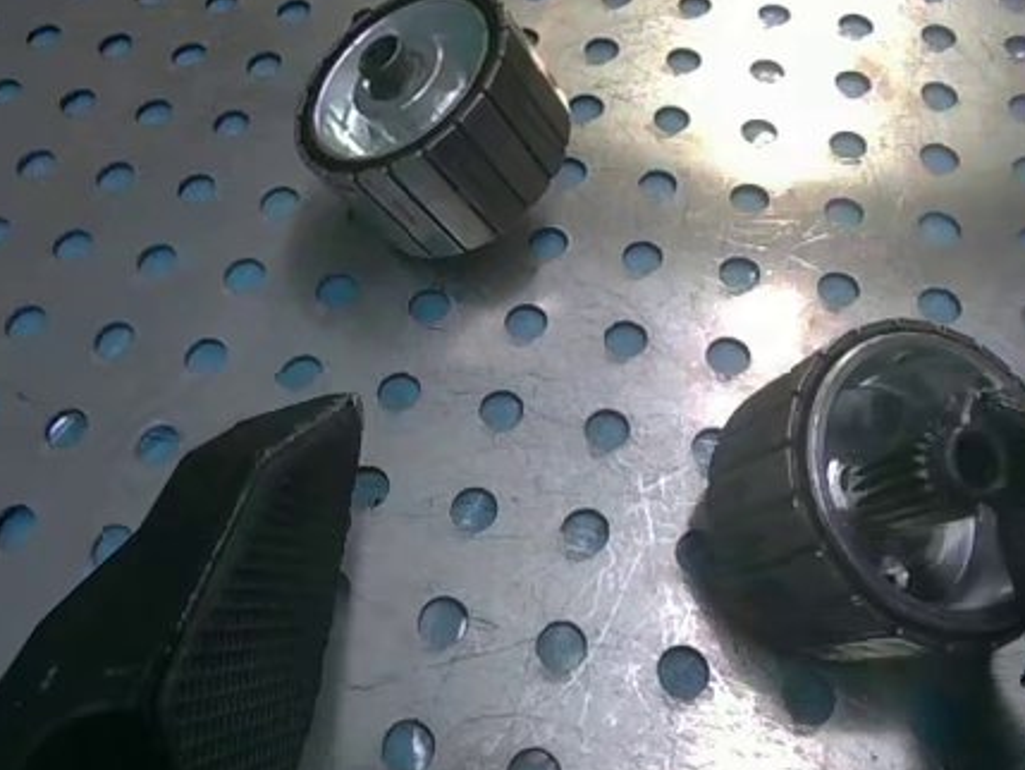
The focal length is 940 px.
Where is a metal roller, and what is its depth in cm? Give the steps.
Position in the image: (436, 125)
Edge pixels: (352, 206), (525, 33)
Size in the image = sqrt((525 - 352)^2 + (206 - 33)^2) = 245 px
Real size ≈ 3.3 cm
Distance = focal length * real size / size in the image = 940 * 3.3 / 245 = 12.7 cm
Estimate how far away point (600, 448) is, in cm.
12.5
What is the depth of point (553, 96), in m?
0.132
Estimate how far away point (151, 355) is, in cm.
13.6
